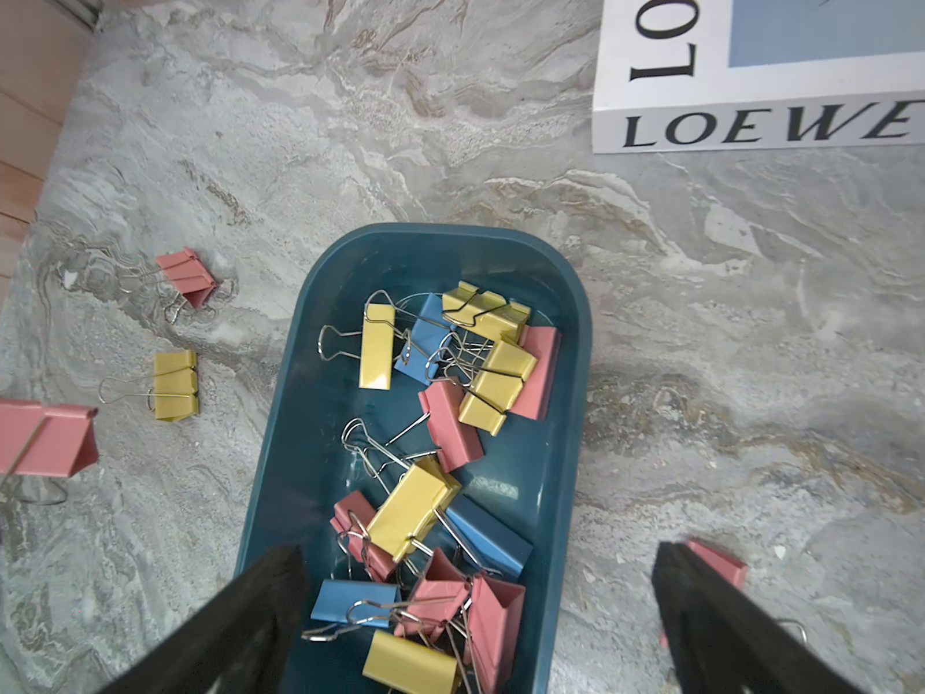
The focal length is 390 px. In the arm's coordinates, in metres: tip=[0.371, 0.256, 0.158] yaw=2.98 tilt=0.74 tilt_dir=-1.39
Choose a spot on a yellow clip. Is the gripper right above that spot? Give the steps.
Yellow clip: pixel (425, 493)
Spot straight below the gripper: (552, 492)
Error right in the picture ≈ -0.070 m
Error up in the picture ≈ 0.000 m
Picture right, in the arm's axes = (cos(yaw), sin(yaw)) = (cos(2.98), sin(2.98)) = (-0.987, 0.161)
Picture up, in the arm's axes = (-sin(yaw), cos(yaw)) = (-0.161, -0.987)
Move = error right × picture right + error up × picture up = -0.070 × (-0.987, 0.161) + 0.000 × (-0.161, -0.987) = (0.069, -0.011) m
Goal = tip + move = (0.371, 0.256) + (0.069, -0.011) = (0.440, 0.245) m
Distance to move = √(0.069² + (-0.011)²) = 0.070 m
Lined up (within 0.02 m)? 0.070 ≥ 0.02, so no
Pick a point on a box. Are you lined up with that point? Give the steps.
Box: pixel (714, 73)
Spot straight below the gripper: (552, 492)
Error right in the picture ≈ 0.097 m
Error up in the picture ≈ 0.203 m
Picture right, in the arm's axes = (cos(yaw), sin(yaw)) = (cos(2.98), sin(2.98)) = (-0.987, 0.161)
Picture up, in the arm's axes = (-sin(yaw), cos(yaw)) = (-0.161, -0.987)
Move = error right × picture right + error up × picture up = 0.097 × (-0.987, 0.161) + 0.203 × (-0.161, -0.987) = (-0.128, -0.185) m
Goal = tip + move = (0.371, 0.256) + (-0.128, -0.185) = (0.243, 0.071) m
Distance to move = √((-0.128)² + (-0.185)²) = 0.225 m
Lined up (within 0.02 m)? 0.225 ≥ 0.02, so no
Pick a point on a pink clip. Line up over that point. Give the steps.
Pink clip: pixel (62, 451)
Spot straight below the gripper: (552, 492)
Error right in the picture ≈ -0.182 m
Error up in the picture ≈ 0.022 m
Picture right, in the arm's axes = (cos(yaw), sin(yaw)) = (cos(2.98), sin(2.98)) = (-0.987, 0.161)
Picture up, in the arm's axes = (-sin(yaw), cos(yaw)) = (-0.161, -0.987)
Move = error right × picture right + error up × picture up = -0.182 × (-0.987, 0.161) + 0.022 × (-0.161, -0.987) = (0.176, -0.051) m
Goal = tip + move = (0.371, 0.256) + (0.176, -0.051) = (0.547, 0.205) m
Distance to move = √(0.176² + (-0.051)²) = 0.183 m
Lined up before moving (within 0.02 m)? 0.183 ≥ 0.02, so no
